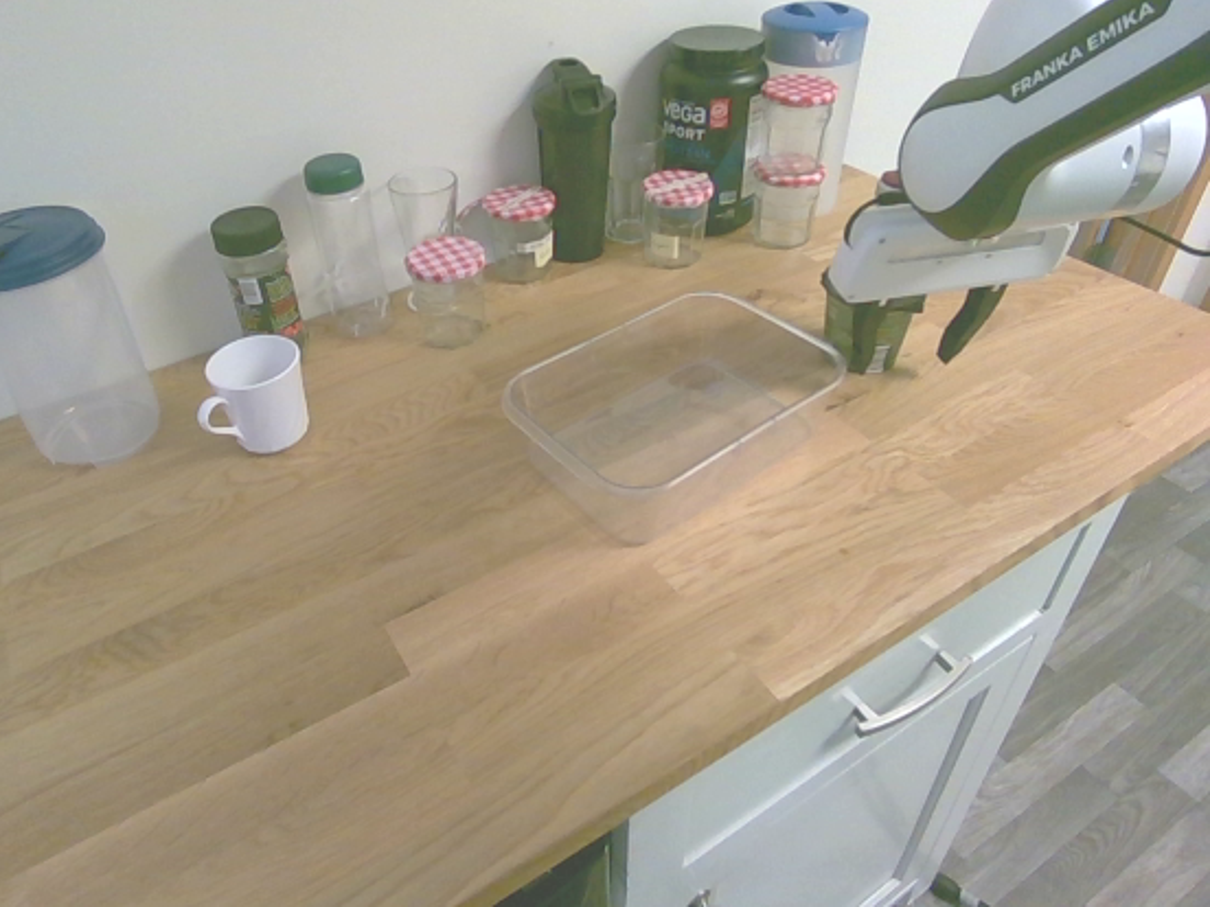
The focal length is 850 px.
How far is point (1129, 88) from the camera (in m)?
0.42
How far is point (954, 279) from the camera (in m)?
0.72
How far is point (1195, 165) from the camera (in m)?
0.52
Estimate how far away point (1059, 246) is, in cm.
71.0
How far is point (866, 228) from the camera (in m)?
0.68
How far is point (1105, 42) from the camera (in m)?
0.42
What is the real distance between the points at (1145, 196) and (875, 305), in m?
0.22
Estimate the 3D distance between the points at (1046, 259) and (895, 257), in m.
0.14
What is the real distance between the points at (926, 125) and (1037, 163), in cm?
7.8
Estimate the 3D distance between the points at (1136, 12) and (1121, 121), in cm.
5.2
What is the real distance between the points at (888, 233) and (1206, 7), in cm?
29.3
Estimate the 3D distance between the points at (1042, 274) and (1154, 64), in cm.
36.5
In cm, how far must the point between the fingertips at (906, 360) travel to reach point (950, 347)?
4.1
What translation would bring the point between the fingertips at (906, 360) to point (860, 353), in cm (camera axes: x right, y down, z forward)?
-5.0, -0.6, -1.6
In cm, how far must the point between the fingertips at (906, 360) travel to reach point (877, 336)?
6.8
